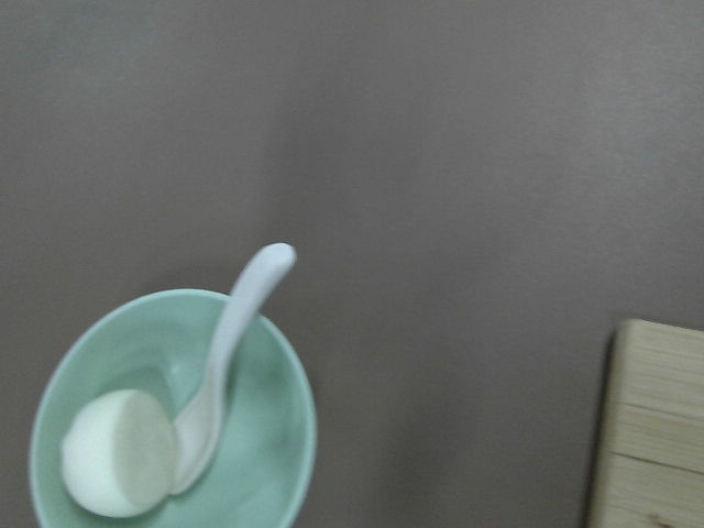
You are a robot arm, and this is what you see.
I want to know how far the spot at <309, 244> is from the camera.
303mm
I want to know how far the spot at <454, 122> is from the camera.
306mm
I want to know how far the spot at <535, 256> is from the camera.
281mm
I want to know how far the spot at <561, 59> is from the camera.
305mm
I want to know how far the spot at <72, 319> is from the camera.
317mm
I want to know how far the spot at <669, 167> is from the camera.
281mm
